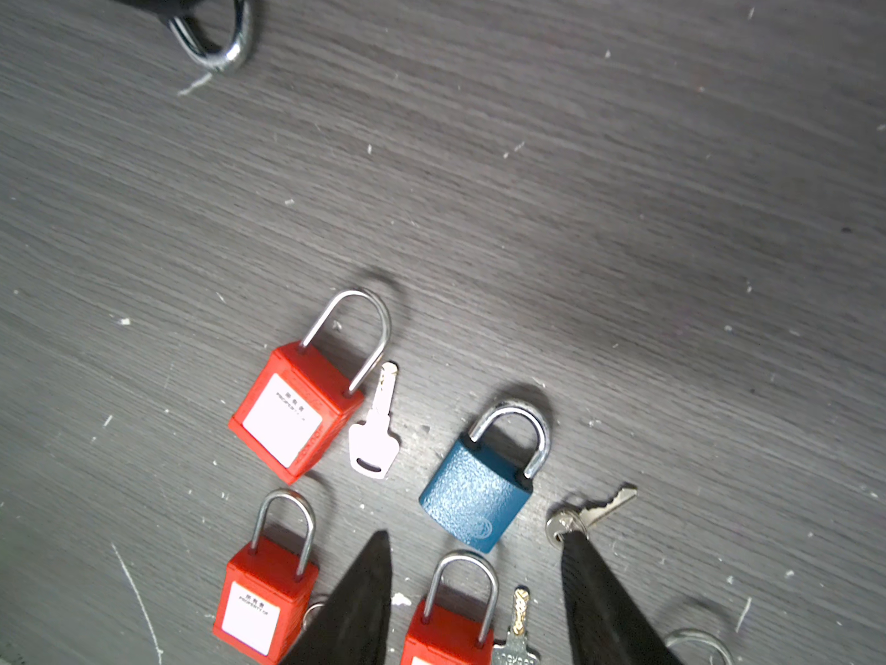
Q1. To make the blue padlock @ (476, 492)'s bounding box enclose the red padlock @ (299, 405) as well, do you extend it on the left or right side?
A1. left

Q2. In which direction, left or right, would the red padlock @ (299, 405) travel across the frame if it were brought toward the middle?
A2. right

